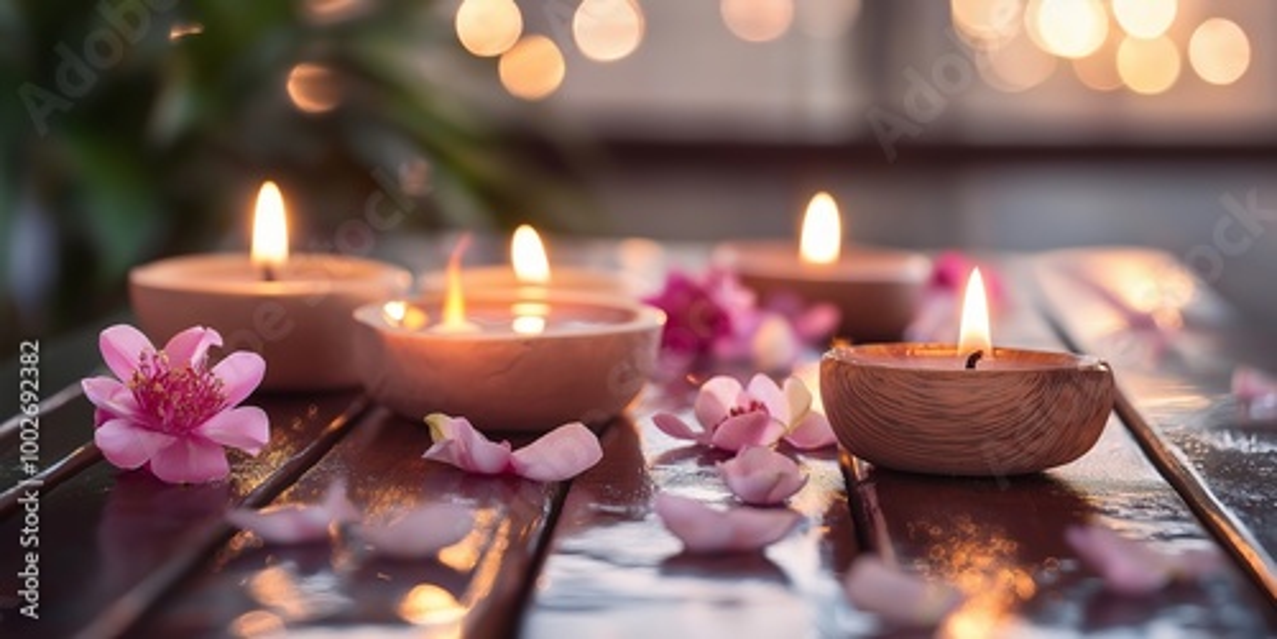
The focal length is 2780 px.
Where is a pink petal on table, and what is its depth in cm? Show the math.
Position in the image: (724, 525)
Endpoints: (657, 515), (790, 530)
Size in the image = √((790 − 657)² + (530 − 515)²) = 134 px
Real size ≈ 3.3 cm
Distance = focal length × real size / size in the image = 2780 × 3.3 / 134 = 68.5 cm
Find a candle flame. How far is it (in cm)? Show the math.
Position in the image: (455, 292)
Endpoints: (453, 331), (463, 236)
Size in the image = √((463 − 453)² + (331 − 236)²) = 96 px
Real size ≈ 3.0 cm
Distance = focal length × real size / size in the image = 2780 × 3.0 / 96 = 86.9 cm
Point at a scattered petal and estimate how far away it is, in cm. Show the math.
Position in the image: (1137, 561)
Endpoints: (1068, 543), (1216, 571)
Size in the image = √((1216 − 1068)² + (571 − 543)²) = 151 px
Real size ≈ 3.6 cm
Distance = focal length × real size / size in the image = 2780 × 3.6 / 151 = 66.3 cm
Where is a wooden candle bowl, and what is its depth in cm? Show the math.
Position in the image: (964, 407)
Endpoints: (823, 400), (1109, 412)
Size in the image = √((1109 − 823)² + (412 − 400)²) = 286 px
Real size ≈ 7.9 cm
Distance = focal length × real size / size in the image = 2780 × 7.9 / 286 = 76.8 cm
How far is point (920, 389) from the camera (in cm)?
76.1
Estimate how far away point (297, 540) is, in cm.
68.6
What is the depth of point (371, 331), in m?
0.851
